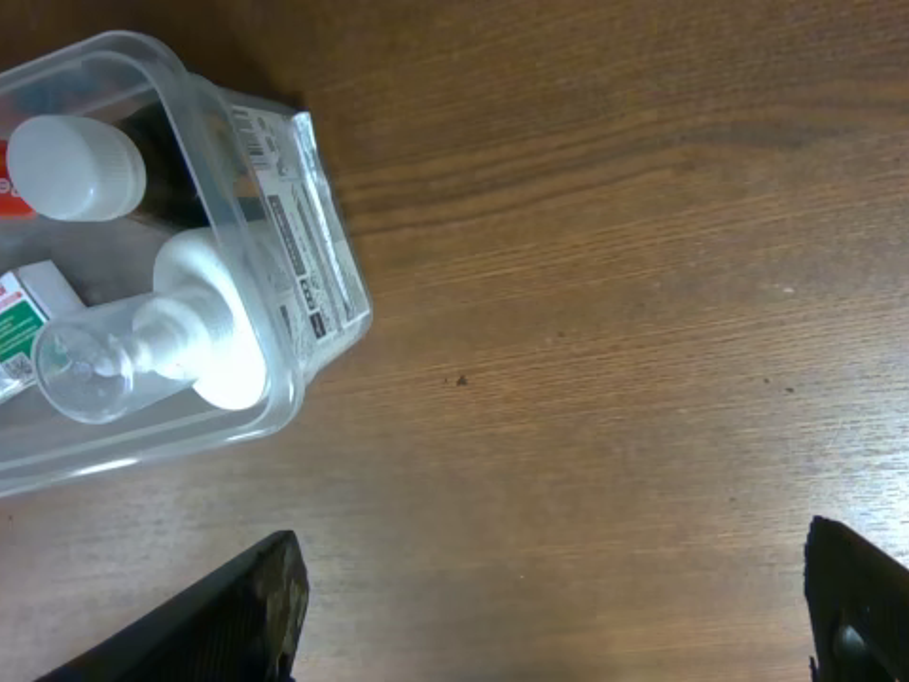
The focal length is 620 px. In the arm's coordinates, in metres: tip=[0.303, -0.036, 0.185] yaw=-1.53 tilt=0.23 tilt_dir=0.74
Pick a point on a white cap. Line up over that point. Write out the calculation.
White cap: pixel (74, 163)
Where the gripper would land: (597, 309)
Error right in the picture ≈ -0.146 m
Error up in the picture ≈ 0.063 m
Picture right, in the arm's axes = (cos(yaw), sin(yaw)) = (cos(-1.53), sin(-1.53)) = (0.041, -0.999)
Picture up, in the arm's axes = (-sin(yaw), cos(yaw)) = (0.999, 0.041)
Move = error right × picture right + error up × picture up = -0.146 × (0.041, -0.999) + 0.063 × (0.999, 0.041) = (0.057, 0.148) m
New position = tip + move = (0.303, -0.036) + (0.057, 0.148) = (0.360, 0.112) m
Distance to move = √(0.057² + 0.148²) = 0.159 m
Lined up already (within 0.02 m)? 0.159 ≥ 0.02, so no
